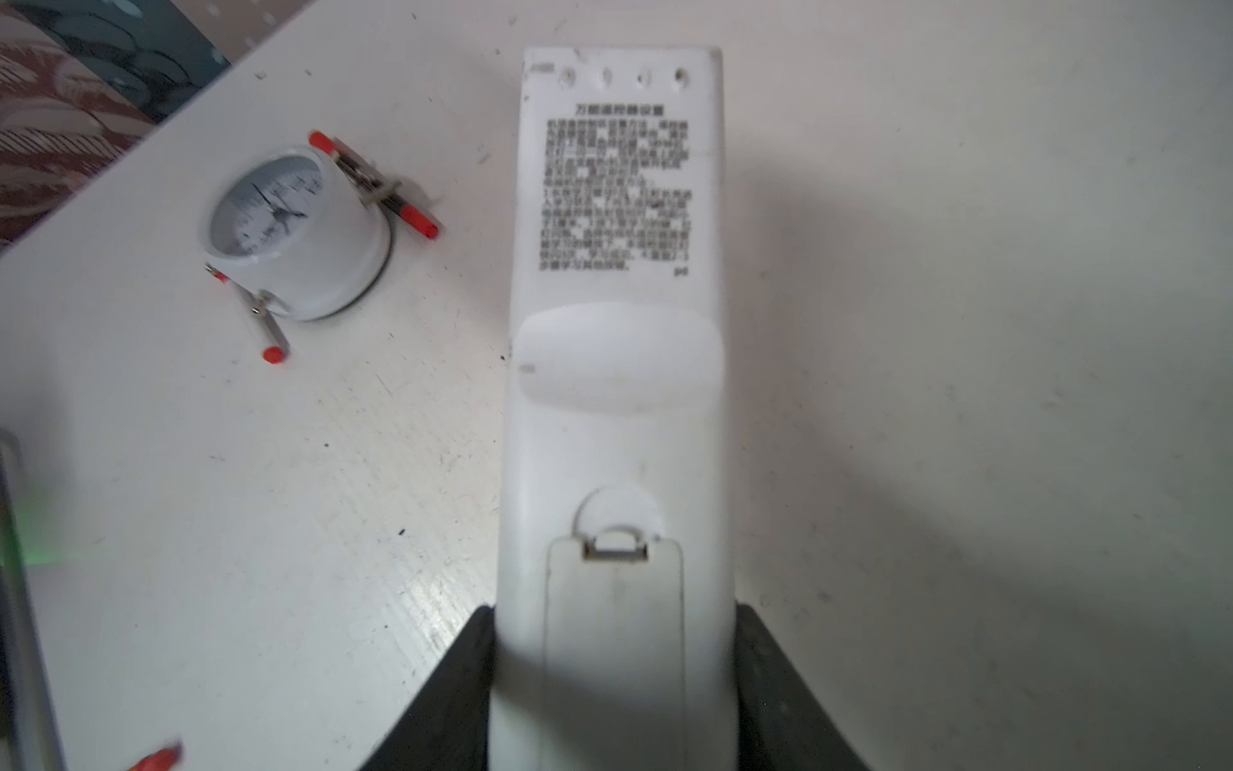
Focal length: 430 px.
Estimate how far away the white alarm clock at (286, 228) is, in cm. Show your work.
Real size ~ 9.1 cm
Edges: (235, 177), (355, 297)
Size in the image = sqrt((355 - 235)**2 + (297 - 177)**2) = 170 px
Distance = focal length * real size / size in the image = 430 * 9.1 / 170 = 23.0 cm
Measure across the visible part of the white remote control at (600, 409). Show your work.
Real size ~ 4.5 cm
Edges: (506, 409), (726, 409)
Size in the image = 726 - 506 = 220 px
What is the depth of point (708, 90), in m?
0.100
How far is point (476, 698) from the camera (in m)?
0.077
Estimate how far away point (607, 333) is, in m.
0.090
